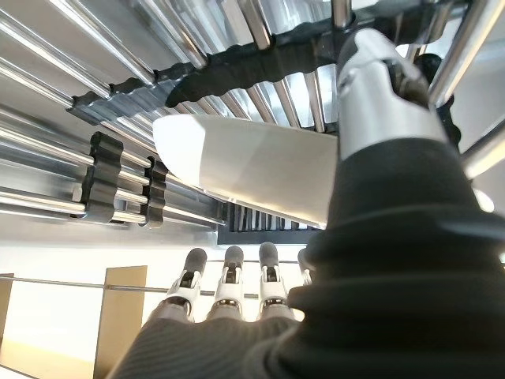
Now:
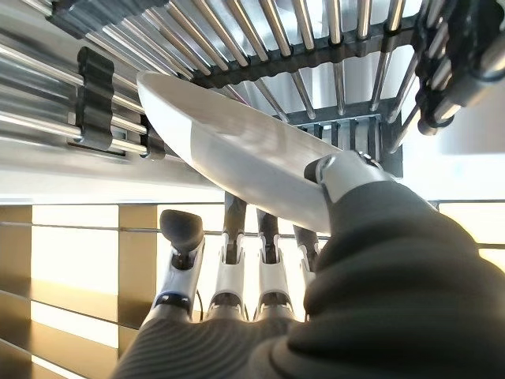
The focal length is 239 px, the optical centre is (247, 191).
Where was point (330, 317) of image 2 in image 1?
on the gripper
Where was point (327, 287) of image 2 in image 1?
on the gripper
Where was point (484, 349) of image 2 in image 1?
on the gripper
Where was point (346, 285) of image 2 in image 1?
on the gripper
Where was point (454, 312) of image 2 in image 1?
on the gripper
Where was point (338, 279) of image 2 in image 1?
on the gripper
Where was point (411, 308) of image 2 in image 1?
on the gripper
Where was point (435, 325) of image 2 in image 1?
on the gripper
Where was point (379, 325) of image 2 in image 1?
on the gripper
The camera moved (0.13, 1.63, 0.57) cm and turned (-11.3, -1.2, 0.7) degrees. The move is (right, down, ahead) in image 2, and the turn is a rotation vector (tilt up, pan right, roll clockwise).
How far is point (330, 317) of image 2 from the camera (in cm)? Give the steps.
Match in image 1: it moves with the camera, so can't triangulate
Estimated depth ≈ 5.0 cm
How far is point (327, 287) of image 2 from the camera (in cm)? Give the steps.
Match in image 1: it moves with the camera, so can't triangulate
Estimated depth ≈ 5.2 cm
